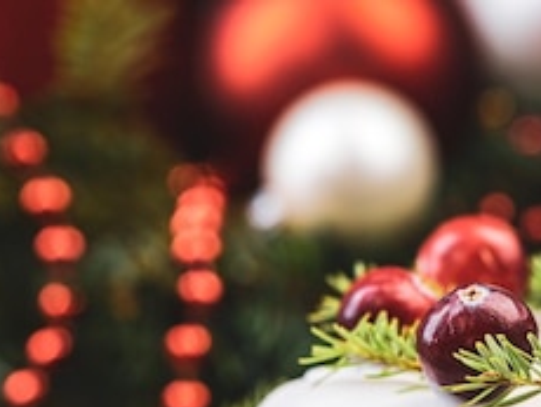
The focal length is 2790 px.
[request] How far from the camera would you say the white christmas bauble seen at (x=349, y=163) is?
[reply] roughly 23.4 inches
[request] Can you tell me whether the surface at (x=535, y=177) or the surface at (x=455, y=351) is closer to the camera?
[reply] the surface at (x=455, y=351)
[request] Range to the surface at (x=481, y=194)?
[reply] roughly 24.3 inches
